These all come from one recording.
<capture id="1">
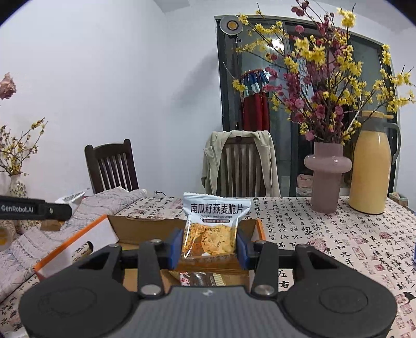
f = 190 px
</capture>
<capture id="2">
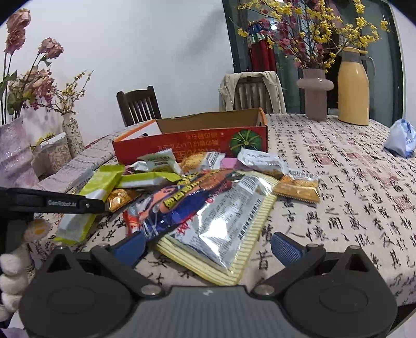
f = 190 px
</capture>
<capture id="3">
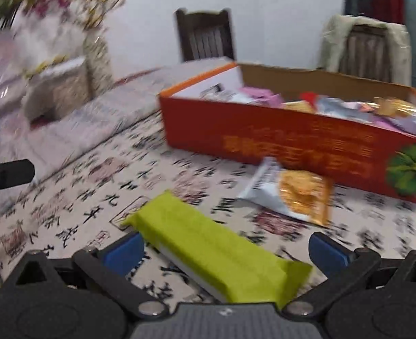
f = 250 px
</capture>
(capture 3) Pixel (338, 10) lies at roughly 1.475 m from the camera.
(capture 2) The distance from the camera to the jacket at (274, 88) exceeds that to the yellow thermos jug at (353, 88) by 0.813 m.
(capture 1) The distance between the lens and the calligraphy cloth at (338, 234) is 0.376 m.
